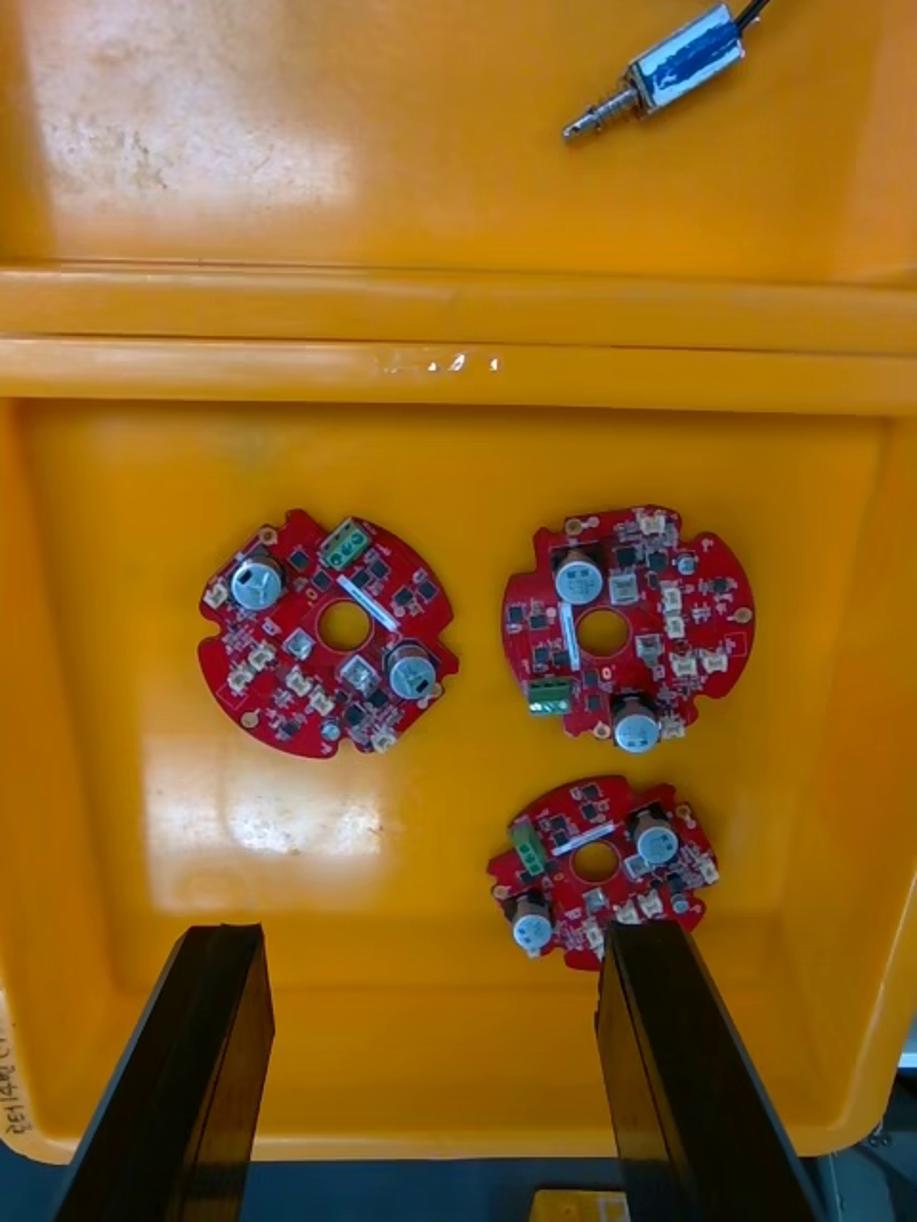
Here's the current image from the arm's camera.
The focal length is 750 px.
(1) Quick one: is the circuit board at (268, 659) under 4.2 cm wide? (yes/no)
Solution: No
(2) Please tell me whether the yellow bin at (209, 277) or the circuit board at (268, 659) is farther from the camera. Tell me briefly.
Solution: The circuit board, by depth.
